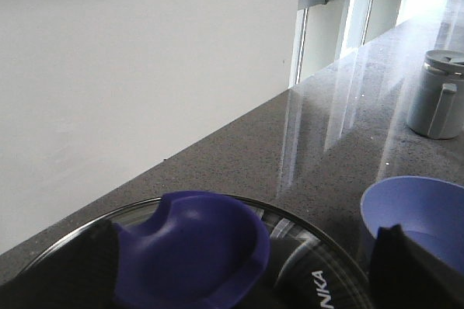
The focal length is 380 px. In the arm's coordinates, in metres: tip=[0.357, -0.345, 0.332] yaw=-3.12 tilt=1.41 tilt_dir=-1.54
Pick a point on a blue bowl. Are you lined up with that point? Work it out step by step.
Blue bowl: at (441, 215)
Spot straight below the gripper: (244, 291)
Error right in the picture ≈ 0.209 m
Error up in the picture ≈ 0.227 m
Picture right, in the arm's axes = (cos(yaw), sin(yaw)) = (cos(-3.12), sin(-3.12)) = (-1.000, -0.022)
Picture up, in the arm's axes = (-sin(yaw), cos(yaw)) = (0.022, -1.000)
Move = error right · picture right + error up · picture up = 0.209 · (-1.000, -0.022) + 0.227 · (0.022, -1.000) = (-0.204, -0.232) m
Target = tip + move = (0.357, -0.345) + (-0.204, -0.232) = (0.153, -0.577) m
Length of the move = √((-0.204)² + (-0.232)²) = 0.309 m
Lined up (within 0.02 m)? 0.309 ≥ 0.02, so no
